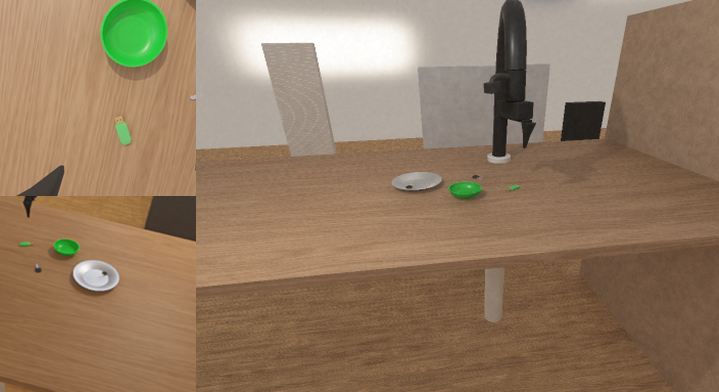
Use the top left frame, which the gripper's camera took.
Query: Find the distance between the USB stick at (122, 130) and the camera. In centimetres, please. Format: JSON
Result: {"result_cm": 28.1}
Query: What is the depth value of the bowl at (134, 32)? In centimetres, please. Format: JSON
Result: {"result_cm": 26.3}
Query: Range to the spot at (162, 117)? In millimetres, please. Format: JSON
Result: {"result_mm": 286}
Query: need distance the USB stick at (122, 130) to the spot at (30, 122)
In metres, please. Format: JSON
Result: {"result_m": 0.154}
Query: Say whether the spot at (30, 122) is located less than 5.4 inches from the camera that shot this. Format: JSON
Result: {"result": false}
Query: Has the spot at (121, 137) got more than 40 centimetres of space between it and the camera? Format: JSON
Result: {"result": false}
